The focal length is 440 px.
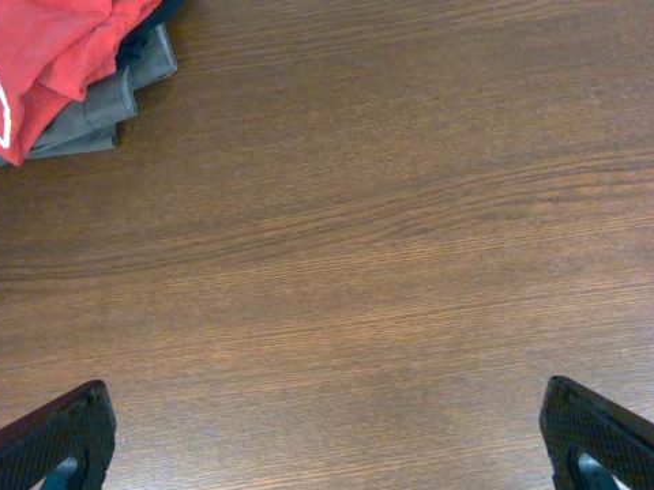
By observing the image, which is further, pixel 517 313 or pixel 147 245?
pixel 147 245

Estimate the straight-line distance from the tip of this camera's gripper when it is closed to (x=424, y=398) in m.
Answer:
0.259

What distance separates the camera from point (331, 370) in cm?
33.9

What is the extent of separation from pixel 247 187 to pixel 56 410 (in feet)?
0.997

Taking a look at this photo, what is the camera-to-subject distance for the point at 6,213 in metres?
0.388

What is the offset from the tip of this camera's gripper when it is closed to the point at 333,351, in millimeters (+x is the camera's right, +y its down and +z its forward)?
(5, 49, 246)

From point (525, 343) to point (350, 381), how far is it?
13.4 centimetres

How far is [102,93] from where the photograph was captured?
35.0 centimetres

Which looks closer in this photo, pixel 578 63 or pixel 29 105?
pixel 29 105

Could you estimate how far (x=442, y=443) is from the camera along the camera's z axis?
0.323m

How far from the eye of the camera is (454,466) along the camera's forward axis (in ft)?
1.050

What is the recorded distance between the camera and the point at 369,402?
13.10 inches

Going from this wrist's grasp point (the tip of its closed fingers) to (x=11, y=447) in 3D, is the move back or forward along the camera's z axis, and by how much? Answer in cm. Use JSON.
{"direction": "back", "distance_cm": 2.9}

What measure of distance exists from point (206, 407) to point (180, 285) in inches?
3.90

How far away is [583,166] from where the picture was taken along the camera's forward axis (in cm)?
34.8

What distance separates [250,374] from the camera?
1.131 ft

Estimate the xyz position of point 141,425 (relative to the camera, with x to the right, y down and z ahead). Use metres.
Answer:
(-0.146, 0.142, 0.346)

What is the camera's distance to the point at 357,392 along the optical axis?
33.5cm

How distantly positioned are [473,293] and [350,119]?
0.174 meters

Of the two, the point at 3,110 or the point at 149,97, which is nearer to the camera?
the point at 3,110

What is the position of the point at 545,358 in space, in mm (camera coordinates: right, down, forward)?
(163, 85, 326)

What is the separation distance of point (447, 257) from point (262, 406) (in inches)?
7.24

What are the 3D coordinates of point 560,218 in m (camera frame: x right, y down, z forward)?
(0.182, -0.021, 0.343)

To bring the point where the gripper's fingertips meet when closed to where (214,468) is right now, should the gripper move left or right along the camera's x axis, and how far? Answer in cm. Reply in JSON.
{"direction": "left", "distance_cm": 8.5}

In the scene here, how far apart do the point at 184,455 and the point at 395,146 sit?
0.296 metres
